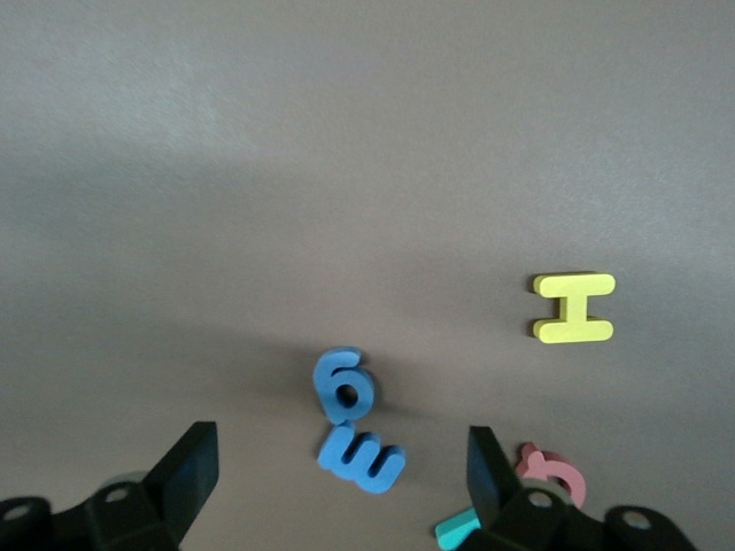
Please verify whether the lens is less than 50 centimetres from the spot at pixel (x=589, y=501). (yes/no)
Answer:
yes
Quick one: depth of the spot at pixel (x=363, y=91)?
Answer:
18.3 centimetres
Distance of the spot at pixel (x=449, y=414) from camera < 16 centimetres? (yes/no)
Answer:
no
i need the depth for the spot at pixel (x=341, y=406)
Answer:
20.2 centimetres
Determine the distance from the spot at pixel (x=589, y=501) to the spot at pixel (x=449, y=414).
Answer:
8.2 centimetres
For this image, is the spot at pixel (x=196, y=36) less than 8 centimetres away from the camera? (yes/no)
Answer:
no
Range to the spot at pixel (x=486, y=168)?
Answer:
18.7 centimetres
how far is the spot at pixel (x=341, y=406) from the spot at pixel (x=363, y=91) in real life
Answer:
13.7 centimetres
